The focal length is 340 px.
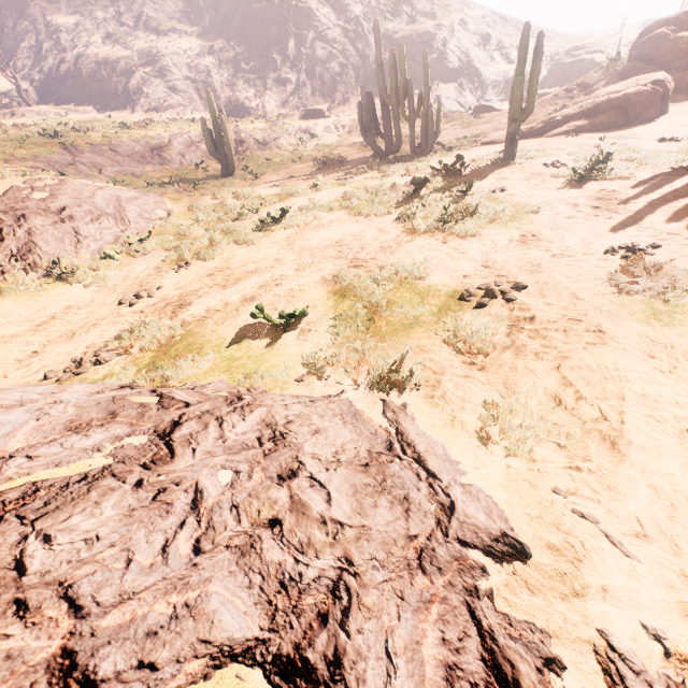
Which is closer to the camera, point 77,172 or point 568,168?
point 568,168

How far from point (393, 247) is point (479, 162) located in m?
8.23

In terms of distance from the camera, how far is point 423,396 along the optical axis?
3010mm

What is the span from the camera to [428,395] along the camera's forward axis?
3.03 m

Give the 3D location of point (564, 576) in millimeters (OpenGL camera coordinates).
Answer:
(1039, -1095, -1618)

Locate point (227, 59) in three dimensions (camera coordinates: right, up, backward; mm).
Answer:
(-15417, 37583, -45469)

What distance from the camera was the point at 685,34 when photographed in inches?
610

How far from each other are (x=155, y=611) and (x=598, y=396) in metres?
3.30

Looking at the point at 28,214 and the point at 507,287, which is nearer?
the point at 507,287

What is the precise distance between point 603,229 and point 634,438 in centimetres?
479

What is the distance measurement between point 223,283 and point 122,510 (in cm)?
590

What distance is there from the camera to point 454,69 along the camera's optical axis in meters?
39.6

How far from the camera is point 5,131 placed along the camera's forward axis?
998 inches

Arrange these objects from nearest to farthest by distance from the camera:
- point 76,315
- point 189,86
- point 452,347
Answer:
point 452,347
point 76,315
point 189,86

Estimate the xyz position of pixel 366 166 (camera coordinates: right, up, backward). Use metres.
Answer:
(1.08, 8.70, -16.83)

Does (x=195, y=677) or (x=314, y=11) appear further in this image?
(x=314, y=11)

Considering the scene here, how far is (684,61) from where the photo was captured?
15430 millimetres

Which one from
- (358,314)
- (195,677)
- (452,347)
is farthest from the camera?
(358,314)

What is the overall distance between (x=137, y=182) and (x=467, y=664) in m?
24.2

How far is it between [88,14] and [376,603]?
79.7 meters

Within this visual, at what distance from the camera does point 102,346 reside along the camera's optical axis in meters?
5.11

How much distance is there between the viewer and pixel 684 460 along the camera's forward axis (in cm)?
226

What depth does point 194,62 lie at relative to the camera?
146 ft
